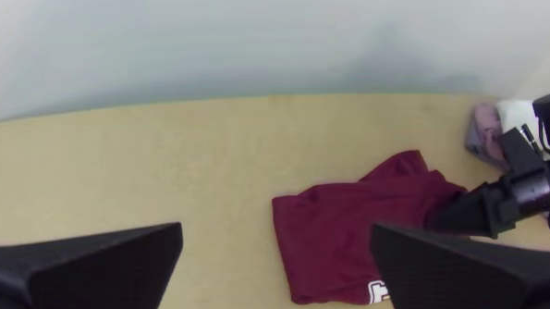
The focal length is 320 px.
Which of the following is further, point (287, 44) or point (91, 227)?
point (287, 44)

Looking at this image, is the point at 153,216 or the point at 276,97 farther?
the point at 276,97

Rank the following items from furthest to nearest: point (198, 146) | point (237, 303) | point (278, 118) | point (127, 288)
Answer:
point (278, 118) → point (198, 146) → point (237, 303) → point (127, 288)

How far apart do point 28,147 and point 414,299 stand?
55.7 centimetres

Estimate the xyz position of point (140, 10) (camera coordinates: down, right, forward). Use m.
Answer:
(-0.194, -0.183, 0.373)

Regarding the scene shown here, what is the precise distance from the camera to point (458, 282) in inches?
2.34

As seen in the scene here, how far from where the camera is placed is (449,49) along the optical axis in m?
0.600

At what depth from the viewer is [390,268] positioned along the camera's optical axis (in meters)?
0.092

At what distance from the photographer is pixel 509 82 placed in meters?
0.796

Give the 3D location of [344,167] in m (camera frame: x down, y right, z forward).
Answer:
(0.021, 0.108, 0.490)

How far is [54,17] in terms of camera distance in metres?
0.327

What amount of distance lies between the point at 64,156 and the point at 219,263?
29.0 centimetres

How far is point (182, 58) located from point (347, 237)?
0.355 meters

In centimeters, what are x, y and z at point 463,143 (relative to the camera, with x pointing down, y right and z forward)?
(-2.1, 38.5, 57.1)

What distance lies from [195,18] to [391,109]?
15.35 inches

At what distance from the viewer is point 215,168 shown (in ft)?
1.484

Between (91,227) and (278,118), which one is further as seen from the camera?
(278,118)

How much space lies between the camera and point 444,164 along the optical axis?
531 mm

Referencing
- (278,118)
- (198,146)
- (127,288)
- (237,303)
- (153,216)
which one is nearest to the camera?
(127,288)

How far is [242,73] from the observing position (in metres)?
0.527

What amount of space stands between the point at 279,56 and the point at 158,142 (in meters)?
0.241

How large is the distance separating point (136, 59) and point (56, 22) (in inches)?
5.54

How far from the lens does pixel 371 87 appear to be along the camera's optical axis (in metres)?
0.646
